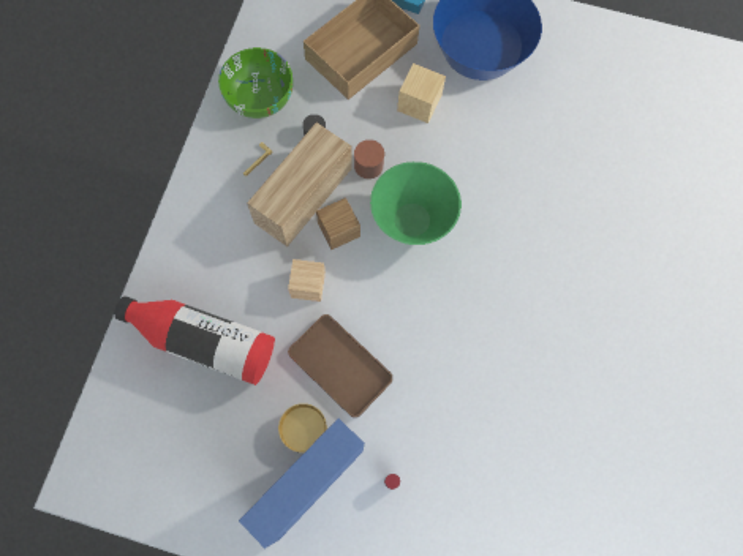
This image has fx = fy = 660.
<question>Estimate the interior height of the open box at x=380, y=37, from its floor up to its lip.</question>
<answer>37 millimeters</answer>
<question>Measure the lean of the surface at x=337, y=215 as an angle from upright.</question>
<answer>90°</answer>
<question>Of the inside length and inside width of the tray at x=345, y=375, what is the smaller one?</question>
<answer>66 millimeters</answer>
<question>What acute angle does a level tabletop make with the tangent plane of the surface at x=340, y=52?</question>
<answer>0°</answer>
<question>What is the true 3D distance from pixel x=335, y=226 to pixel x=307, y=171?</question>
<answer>76 millimeters</answer>
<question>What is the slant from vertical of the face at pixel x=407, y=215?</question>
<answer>89°</answer>
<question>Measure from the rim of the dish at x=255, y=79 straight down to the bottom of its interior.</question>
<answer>35 millimeters</answer>
